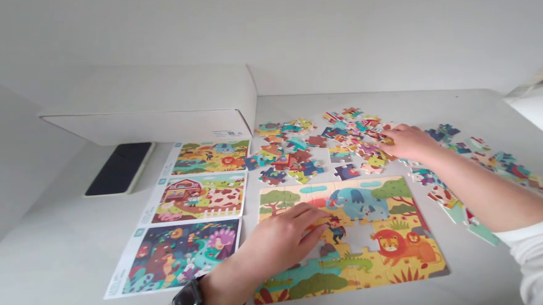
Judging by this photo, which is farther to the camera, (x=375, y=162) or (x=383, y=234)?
(x=375, y=162)

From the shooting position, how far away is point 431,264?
27.4cm

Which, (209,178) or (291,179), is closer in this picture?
(291,179)

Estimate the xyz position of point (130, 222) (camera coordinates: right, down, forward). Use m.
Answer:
(-0.250, 0.172, 0.449)

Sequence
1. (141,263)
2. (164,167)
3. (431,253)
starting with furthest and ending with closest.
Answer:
(164,167), (141,263), (431,253)

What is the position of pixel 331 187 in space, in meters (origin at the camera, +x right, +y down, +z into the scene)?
(0.126, 0.100, 0.400)

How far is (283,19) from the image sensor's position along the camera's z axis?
82.4 centimetres

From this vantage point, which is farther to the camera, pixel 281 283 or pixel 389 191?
pixel 389 191

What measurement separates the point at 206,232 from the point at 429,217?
0.42 m

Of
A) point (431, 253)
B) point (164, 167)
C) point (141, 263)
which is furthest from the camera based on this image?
point (164, 167)

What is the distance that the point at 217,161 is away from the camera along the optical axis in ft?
1.64

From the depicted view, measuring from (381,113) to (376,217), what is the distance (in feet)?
1.27

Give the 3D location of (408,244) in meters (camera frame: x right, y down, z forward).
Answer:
(0.240, 0.222, 0.300)

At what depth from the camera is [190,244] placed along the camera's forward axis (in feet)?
1.28

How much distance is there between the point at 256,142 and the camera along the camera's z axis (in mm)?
519

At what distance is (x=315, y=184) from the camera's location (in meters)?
0.41

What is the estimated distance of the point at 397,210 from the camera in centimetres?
34.0

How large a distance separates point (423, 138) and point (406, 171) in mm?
114

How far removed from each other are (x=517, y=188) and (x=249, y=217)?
454mm

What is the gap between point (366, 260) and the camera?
30.1 cm

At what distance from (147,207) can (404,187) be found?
1.731 ft

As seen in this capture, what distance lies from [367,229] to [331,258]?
0.09 meters

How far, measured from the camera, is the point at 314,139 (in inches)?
19.43
